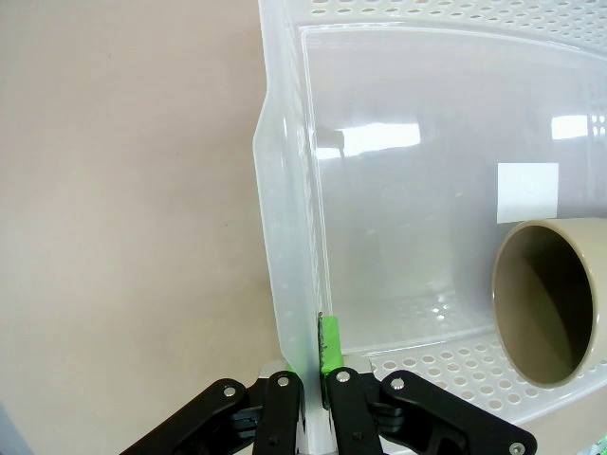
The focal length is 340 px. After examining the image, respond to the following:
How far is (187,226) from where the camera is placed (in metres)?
0.205

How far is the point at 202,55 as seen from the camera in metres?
0.180

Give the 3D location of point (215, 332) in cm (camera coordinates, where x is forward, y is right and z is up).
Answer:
(22.0, -5.9, -6.7)

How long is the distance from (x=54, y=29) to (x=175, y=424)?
0.913 ft

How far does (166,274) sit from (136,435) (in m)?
0.182

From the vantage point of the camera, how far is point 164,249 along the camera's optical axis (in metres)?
0.209

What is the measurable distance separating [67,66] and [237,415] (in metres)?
0.248

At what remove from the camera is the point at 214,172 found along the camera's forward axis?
7.71 inches

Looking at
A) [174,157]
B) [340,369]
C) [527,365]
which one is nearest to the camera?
[340,369]

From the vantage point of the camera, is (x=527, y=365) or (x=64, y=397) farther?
(x=64, y=397)

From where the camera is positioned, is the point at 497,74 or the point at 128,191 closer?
the point at 497,74

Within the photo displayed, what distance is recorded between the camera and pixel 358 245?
199 mm

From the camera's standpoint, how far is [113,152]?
0.647ft

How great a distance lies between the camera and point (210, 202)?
20.0 centimetres

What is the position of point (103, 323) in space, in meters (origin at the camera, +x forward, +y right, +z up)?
(0.228, -0.153, -0.070)

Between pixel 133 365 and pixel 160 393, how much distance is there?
0.105 feet

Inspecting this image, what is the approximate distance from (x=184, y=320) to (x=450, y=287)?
0.177 metres

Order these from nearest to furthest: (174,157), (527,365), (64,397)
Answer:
(527,365)
(174,157)
(64,397)

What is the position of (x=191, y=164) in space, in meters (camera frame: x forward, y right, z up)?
(0.196, -0.067, 0.041)

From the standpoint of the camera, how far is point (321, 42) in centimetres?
17.3

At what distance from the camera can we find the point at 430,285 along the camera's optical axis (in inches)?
7.99

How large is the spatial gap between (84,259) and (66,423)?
0.217 m

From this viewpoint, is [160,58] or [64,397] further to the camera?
[64,397]
